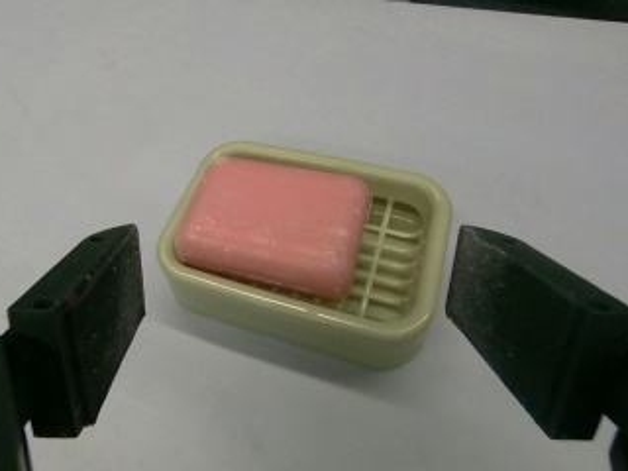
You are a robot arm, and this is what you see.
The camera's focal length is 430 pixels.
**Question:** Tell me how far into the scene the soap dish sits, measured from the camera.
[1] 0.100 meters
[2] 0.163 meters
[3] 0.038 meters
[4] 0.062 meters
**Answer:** 2

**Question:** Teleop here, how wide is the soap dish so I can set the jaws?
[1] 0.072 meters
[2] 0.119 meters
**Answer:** 2

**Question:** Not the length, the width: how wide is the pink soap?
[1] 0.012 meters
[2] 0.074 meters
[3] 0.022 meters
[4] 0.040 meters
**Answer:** 2

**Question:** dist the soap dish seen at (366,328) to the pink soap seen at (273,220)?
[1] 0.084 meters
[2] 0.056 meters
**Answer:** 2

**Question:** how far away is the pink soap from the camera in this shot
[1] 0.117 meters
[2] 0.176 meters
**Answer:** 2

